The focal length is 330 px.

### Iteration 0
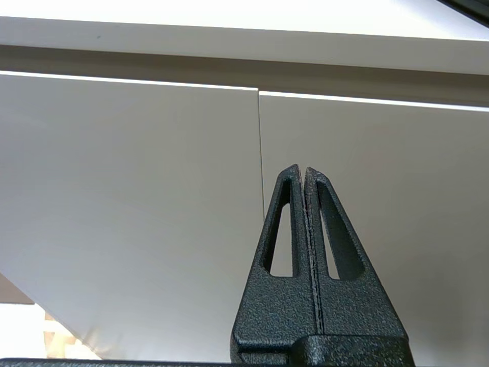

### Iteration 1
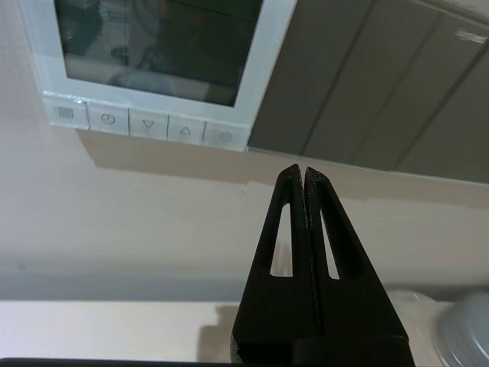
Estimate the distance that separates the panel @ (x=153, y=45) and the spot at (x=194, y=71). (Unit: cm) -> Roughly 1.7cm.
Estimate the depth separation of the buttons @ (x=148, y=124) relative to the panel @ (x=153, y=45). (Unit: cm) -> Roughly 2.6cm.
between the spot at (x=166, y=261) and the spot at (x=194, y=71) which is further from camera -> The spot at (x=166, y=261).
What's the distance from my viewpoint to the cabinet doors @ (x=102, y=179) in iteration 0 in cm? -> Roughly 38.7cm.
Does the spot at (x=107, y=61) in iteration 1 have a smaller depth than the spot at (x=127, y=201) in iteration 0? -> Yes.
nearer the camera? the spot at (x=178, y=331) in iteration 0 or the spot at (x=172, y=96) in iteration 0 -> The spot at (x=172, y=96) in iteration 0.
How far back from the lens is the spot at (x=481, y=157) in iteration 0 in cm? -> Roughly 26.6cm.
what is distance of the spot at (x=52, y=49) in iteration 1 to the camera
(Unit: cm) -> Roughly 12.7cm.
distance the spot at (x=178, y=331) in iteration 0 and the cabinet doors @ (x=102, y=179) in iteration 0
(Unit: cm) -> Roughly 44.0cm.
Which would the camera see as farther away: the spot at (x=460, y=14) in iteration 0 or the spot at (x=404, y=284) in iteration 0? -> The spot at (x=404, y=284) in iteration 0.
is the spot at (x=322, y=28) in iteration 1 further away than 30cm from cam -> No.
